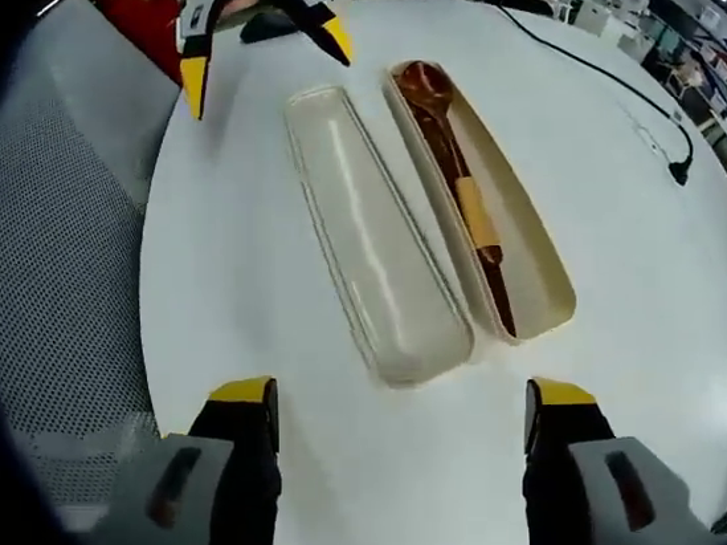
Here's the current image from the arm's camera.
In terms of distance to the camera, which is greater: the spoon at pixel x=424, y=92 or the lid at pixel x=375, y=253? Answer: The spoon.
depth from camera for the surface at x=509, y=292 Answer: 138 mm.
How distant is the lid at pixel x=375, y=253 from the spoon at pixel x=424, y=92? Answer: 136 mm.
